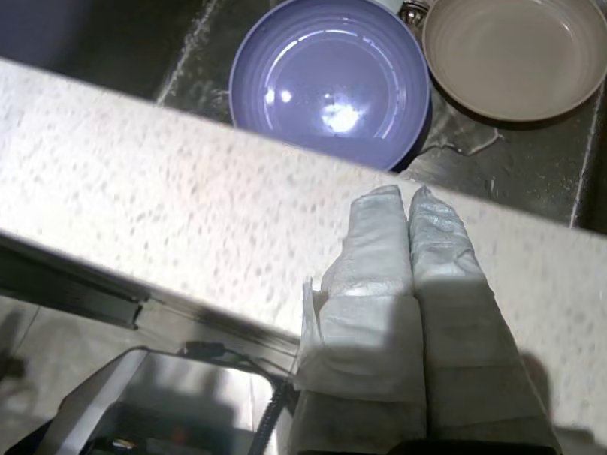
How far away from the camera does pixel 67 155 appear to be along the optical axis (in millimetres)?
295

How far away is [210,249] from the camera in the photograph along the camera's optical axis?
0.863ft

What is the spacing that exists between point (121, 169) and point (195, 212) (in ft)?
0.17

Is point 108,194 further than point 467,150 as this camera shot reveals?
No

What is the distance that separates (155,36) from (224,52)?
78 millimetres

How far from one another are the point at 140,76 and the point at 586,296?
1.562ft

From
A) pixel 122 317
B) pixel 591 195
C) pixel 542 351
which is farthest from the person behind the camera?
pixel 122 317

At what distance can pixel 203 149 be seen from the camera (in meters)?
0.28

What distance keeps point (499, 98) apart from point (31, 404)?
1156 millimetres

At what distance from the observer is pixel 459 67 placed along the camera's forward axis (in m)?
0.51

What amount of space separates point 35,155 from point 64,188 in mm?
30

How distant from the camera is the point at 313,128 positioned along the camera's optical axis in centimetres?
48.9

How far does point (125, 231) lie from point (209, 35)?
0.38 metres

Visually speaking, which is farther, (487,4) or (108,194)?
(487,4)

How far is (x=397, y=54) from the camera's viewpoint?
47.4 cm

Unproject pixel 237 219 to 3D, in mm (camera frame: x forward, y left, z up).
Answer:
(266, 34, 4)

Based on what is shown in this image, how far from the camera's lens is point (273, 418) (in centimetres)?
79.0

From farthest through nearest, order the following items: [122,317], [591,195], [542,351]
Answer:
[122,317] > [591,195] > [542,351]

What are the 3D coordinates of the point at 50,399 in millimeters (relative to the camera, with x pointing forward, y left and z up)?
(1132, 555, -381)

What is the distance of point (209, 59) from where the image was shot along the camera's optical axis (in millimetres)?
574

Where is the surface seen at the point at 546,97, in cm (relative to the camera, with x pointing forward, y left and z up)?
(48.6, -25.5, 13.7)

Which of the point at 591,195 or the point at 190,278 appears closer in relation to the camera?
the point at 190,278

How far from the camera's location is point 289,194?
0.874 feet
